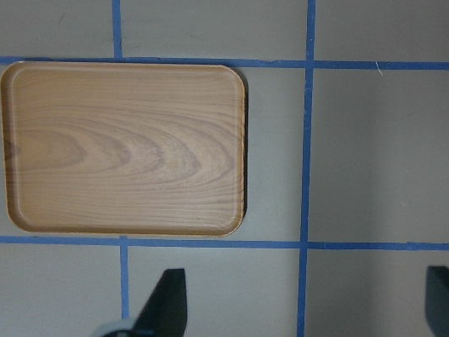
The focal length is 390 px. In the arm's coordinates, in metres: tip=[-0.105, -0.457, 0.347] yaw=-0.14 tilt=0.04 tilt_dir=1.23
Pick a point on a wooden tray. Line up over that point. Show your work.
Wooden tray: at (118, 147)
Where the gripper would land: (282, 159)
Error right in the image ≈ -0.214 m
Error up in the image ≈ 0.019 m
Image right, in the arm's axes = (cos(yaw), sin(yaw)) = (cos(-0.14), sin(-0.14)) = (0.990, -0.140)
Image up, in the arm's axes = (-sin(yaw), cos(yaw)) = (0.140, 0.990)
Move = error right × image right + error up × image up = -0.214 × (0.990, -0.140) + 0.019 × (0.140, 0.990) = (-0.209, 0.049) m
Goal = tip + move = (-0.105, -0.457) + (-0.209, 0.049) = (-0.314, -0.408) m
Distance to move = √((-0.209)² + 0.049²) = 0.215 m
Lined up already (within 0.02 m)? 0.215 ≥ 0.02, so no
